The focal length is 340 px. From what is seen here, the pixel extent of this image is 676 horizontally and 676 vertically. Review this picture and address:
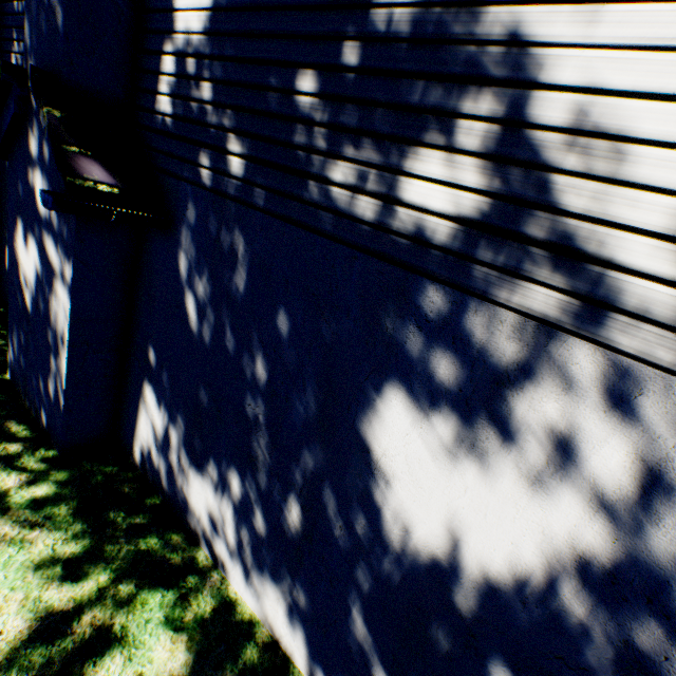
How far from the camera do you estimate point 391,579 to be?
2.35m

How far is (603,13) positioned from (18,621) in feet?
17.5

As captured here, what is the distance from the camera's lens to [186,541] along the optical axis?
3674 mm

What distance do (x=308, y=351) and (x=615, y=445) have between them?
1847mm

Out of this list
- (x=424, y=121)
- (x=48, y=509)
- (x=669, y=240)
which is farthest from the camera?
(x=48, y=509)

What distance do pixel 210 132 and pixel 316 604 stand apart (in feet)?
13.4

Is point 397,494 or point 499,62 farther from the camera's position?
point 397,494

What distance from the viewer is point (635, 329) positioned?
1.50 metres

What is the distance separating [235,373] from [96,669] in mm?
2439

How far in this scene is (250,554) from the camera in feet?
10.5

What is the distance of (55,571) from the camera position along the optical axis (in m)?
3.05

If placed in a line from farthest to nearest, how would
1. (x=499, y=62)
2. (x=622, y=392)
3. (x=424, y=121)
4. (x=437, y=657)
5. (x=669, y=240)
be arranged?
(x=437, y=657)
(x=424, y=121)
(x=499, y=62)
(x=622, y=392)
(x=669, y=240)

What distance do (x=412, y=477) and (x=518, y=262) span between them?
144 centimetres

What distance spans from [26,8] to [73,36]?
0.97 meters

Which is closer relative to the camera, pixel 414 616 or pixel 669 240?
pixel 669 240

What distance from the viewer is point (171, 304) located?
3.52 m

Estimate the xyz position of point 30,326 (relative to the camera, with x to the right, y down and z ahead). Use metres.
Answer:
(-3.88, -0.14, 4.26)

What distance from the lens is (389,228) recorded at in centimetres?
210

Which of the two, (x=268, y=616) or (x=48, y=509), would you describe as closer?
(x=268, y=616)

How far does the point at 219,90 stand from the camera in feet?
9.21

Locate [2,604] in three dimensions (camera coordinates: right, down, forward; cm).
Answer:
(-272, 217, 274)

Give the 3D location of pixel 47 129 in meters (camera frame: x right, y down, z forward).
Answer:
(-2.49, -1.79, 2.90)

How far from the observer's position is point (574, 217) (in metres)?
1.58
